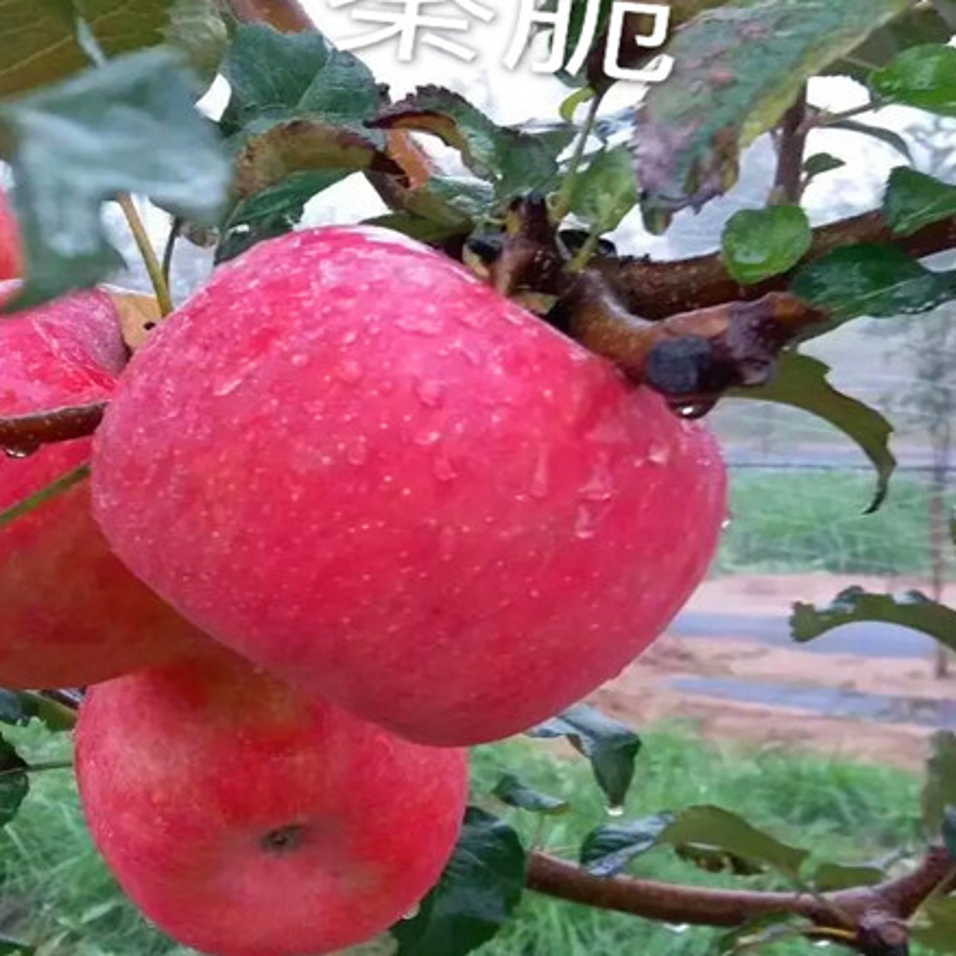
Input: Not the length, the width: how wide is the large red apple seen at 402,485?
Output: The breadth of the large red apple seen at 402,485 is about 8.6cm.
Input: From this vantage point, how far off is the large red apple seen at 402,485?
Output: Relative to the camera, the large red apple seen at 402,485 sits at a depth of 36.9cm.
